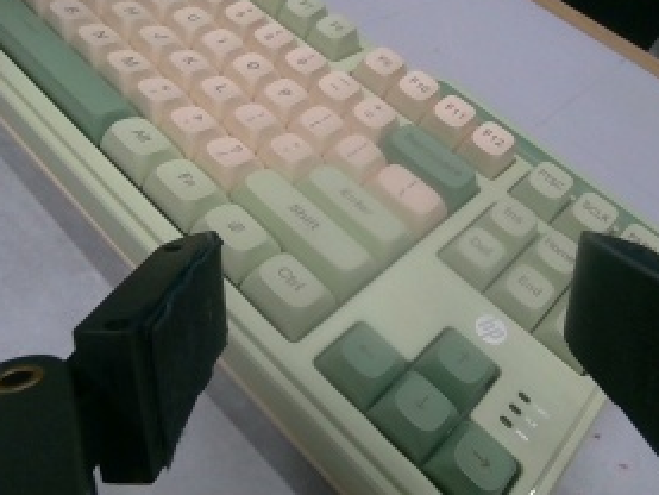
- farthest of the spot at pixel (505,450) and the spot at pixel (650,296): The spot at pixel (505,450)
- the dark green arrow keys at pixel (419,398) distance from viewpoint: 12.9 cm
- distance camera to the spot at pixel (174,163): 16.4 cm
